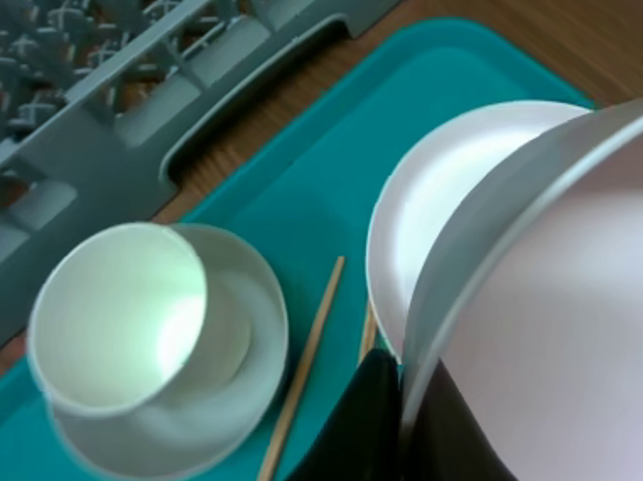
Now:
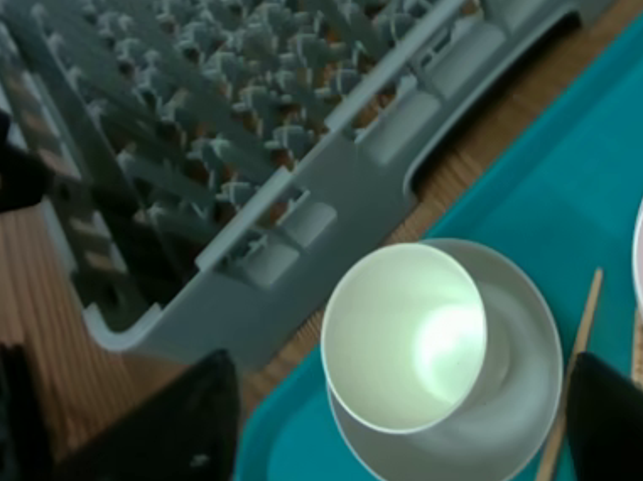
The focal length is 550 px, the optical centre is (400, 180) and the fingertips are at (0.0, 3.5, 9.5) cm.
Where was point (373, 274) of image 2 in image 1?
[98, 253]
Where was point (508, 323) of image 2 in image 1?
[250, 309]
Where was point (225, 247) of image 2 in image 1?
out of view
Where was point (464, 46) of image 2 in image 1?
[229, 39]
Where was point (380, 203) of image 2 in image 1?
[132, 188]
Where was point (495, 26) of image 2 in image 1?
[260, 23]
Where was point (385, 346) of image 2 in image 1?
[110, 330]
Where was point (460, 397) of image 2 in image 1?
[175, 374]
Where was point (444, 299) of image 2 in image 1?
[177, 282]
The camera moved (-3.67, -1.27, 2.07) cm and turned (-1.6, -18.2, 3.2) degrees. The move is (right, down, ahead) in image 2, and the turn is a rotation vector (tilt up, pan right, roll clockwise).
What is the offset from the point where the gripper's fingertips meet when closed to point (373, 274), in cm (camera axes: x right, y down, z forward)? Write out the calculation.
In image 1: (98, 253)
Lens distortion: small
Without the rotation = (98, 253) rotated by (1.6, 18.2, -3.2) degrees = (301, 241)
Disparity in x = 301 - 373 = -72 px
Pixels from centre = 301 - 400 = -99 px
Depth = (focal length * move right - pixels from centre * move ahead) / disparity = (550 * (-3.67) - (-99) * 2.07) / (-72) = (-2018.5 - (-204.93)) / (-72) = -1813.57 / (-72) = 25.2 cm
Right of the camera = (x - centre x) * depth / focal length = (373 - 400) * 25.2 / 550 = -1.2 cm
Down from the camera = (y - centre y) * depth / focal length = (274 - 180) * 25.2 / 550 = 4.3 cm
Offset = (right, down, depth) - fingertips = (-1.2, 4.3, 25.2) - (0.0, 3.5, 9.5) = (-1.2, 0.8, 15.7) cm
Between the fingers? no
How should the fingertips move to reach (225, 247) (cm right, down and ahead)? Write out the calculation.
In image 1: out of view, so can't triangulate
Depth by eye ~ 27.1 cm
Right of the camera = (x - centre x) * depth / focal length = (225 - 400) * 27.1 / 550 = -8.6 cm
Down from the camera = (y - centre y) * depth / focal length = (247 - 180) * 27.1 / 550 = 3.3 cm
Offset = (right, down, depth) - fingertips = (-8.6, 3.3, 27.1) - (0.0, 3.5, 9.5) = (-8.6, -0.2, 17.6) cm
Between the fingers? no
